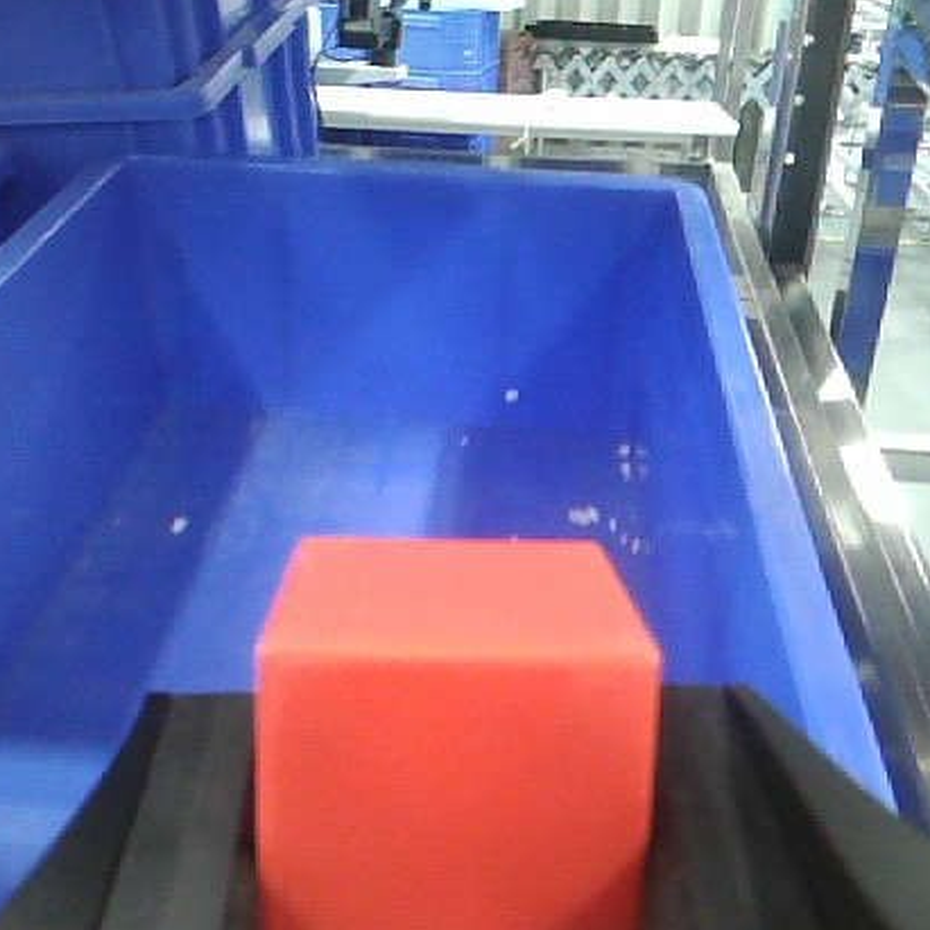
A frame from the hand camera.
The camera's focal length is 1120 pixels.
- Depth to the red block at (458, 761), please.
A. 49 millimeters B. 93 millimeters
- B. 93 millimeters
